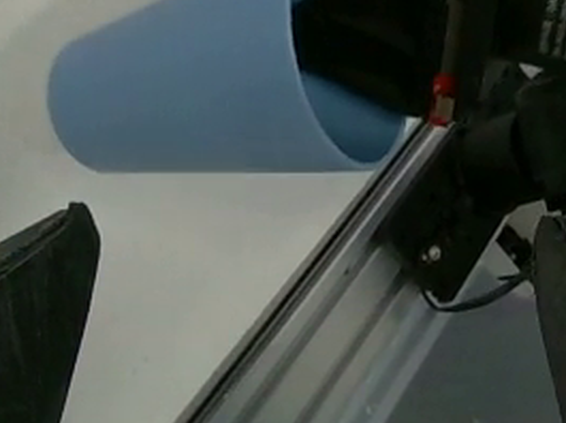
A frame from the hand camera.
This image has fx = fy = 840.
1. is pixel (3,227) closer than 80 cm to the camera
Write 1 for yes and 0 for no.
1
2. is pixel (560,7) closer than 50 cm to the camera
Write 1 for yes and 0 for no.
1
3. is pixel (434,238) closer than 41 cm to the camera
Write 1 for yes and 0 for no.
0
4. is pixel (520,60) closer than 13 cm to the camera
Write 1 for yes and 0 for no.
0
